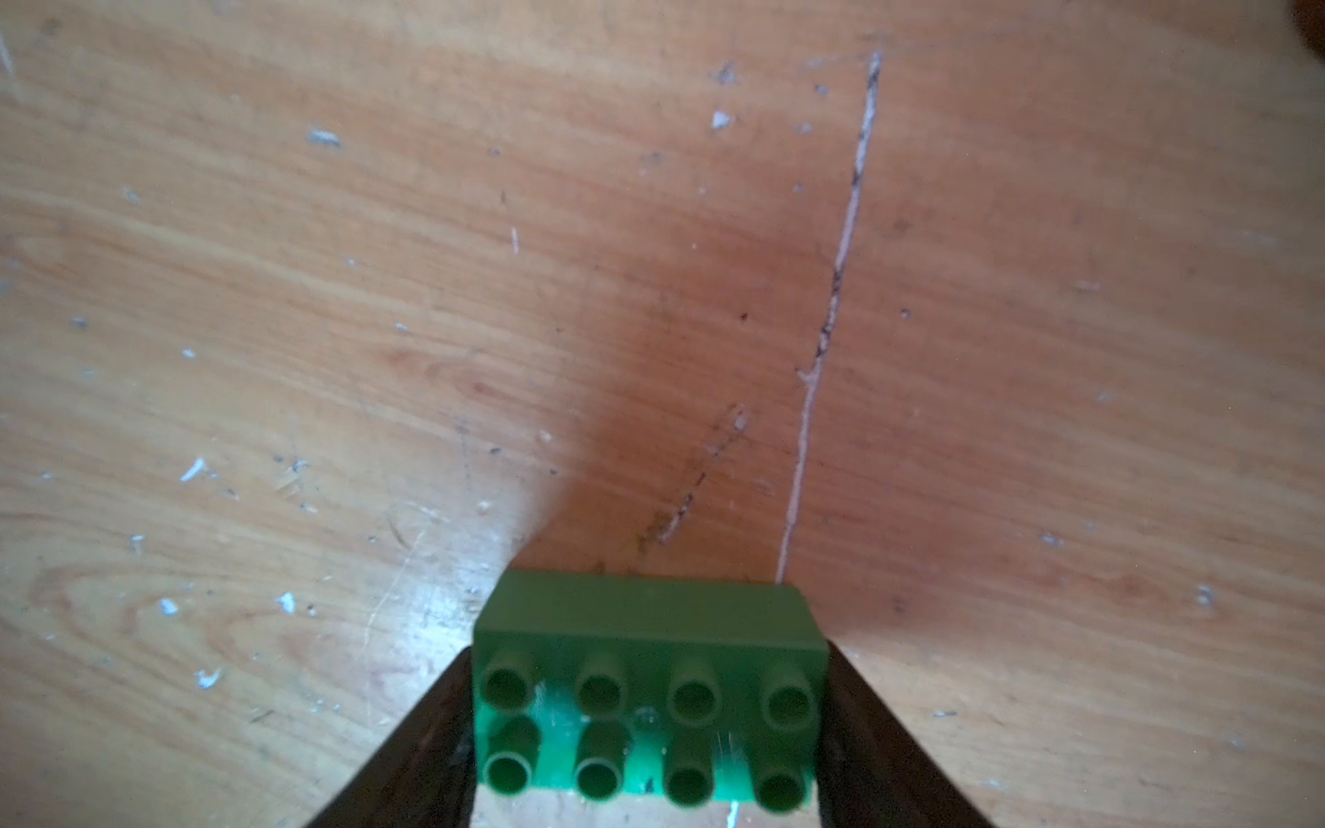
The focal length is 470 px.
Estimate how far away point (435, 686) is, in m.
0.08
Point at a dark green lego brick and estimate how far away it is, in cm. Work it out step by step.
Location: (651, 685)
Edge pixels: (474, 678), (821, 701)
Size in pixels = √((821 - 474)² + (701 - 678)²) = 348 px
Actual size ≈ 5.7 cm
Depth = focal length × actual size / size in pixels = 470 × 5.7 / 348 = 7.7 cm
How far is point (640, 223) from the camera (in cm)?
8.8
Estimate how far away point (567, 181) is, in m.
0.09
